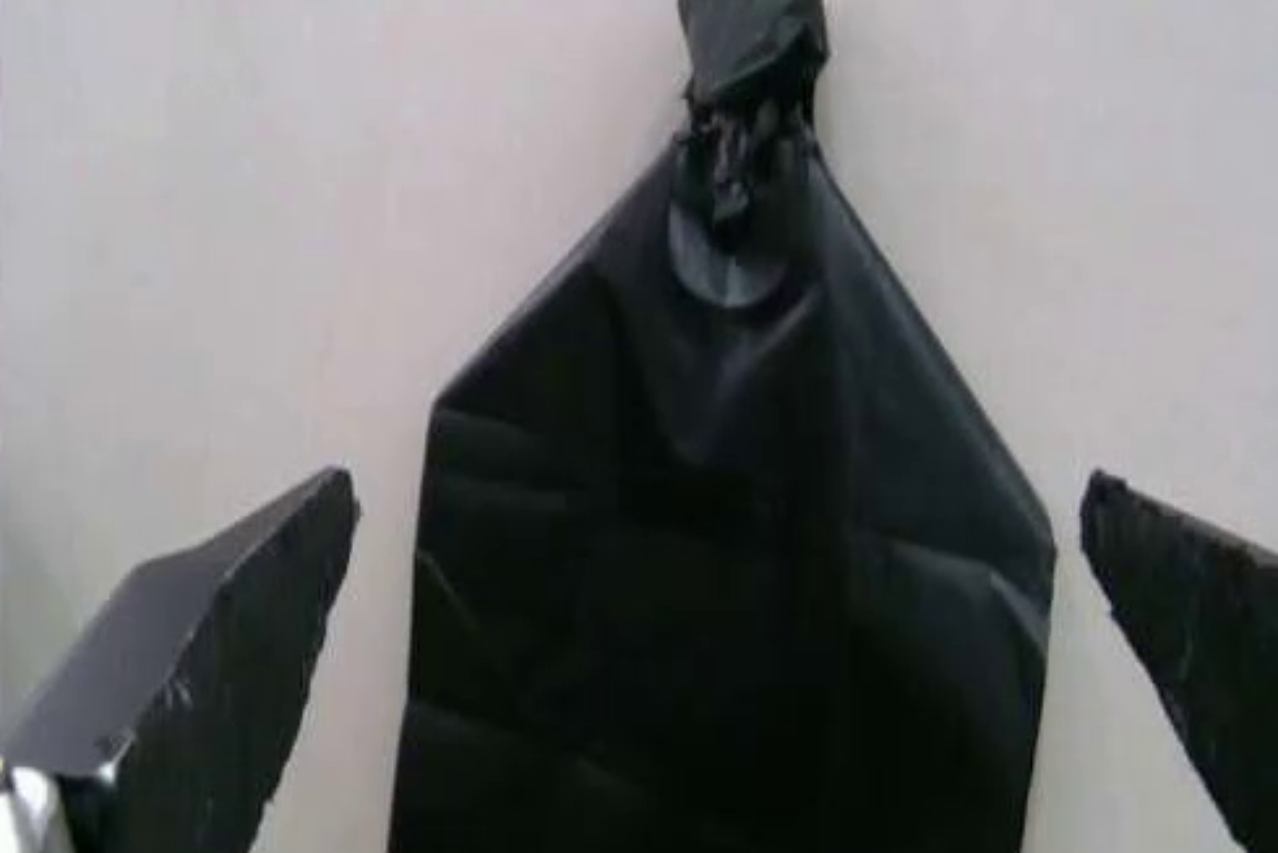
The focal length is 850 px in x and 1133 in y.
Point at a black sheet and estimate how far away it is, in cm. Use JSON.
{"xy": [723, 684], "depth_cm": 39.4}
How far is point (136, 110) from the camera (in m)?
0.56
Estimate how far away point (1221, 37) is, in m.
0.31
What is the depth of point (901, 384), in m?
0.36
